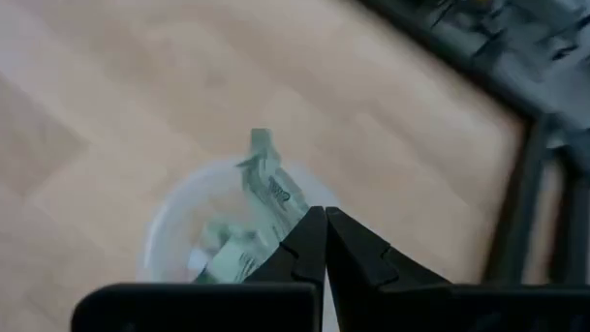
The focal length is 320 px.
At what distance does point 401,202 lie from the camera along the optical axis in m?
0.27

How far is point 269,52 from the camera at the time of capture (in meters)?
0.30

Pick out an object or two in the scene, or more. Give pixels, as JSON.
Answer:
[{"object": "packet", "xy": [289, 211]}, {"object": "clear cup", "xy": [175, 235]}]

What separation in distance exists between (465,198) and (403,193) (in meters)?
0.07

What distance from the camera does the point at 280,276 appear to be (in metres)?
0.06

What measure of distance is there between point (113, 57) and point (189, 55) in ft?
0.19

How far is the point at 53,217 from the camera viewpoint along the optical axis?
0.616 ft

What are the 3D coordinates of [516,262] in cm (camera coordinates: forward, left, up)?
(26.8, -19.0, -8.3)

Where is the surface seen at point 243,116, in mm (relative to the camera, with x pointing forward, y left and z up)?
(262, 43, 41)

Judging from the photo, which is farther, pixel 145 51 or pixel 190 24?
pixel 190 24

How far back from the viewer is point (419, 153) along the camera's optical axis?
12.07 inches

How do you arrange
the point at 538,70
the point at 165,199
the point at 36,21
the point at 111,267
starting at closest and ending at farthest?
the point at 111,267 → the point at 165,199 → the point at 36,21 → the point at 538,70

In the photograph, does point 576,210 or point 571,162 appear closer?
point 576,210

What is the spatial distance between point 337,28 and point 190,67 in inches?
6.90

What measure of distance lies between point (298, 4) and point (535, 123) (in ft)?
1.01

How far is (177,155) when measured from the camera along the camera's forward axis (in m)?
0.23

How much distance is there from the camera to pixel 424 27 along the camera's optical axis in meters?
0.37

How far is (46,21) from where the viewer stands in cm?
24.3
